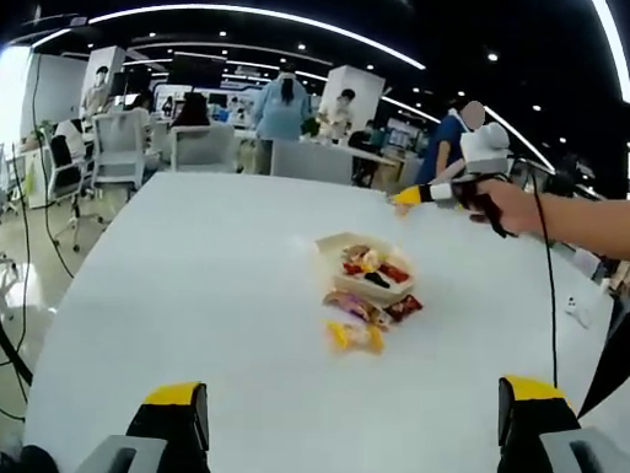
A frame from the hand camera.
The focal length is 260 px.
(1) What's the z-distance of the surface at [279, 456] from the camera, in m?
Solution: about 0.172 meters
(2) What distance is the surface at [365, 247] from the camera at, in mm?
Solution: about 537 millimeters
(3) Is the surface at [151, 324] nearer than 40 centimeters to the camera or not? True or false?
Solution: true
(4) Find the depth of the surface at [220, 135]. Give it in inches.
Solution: about 64.5 inches
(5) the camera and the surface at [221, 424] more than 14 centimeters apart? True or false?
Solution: true
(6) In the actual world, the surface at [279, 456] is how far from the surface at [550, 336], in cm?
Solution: about 63.1 centimeters
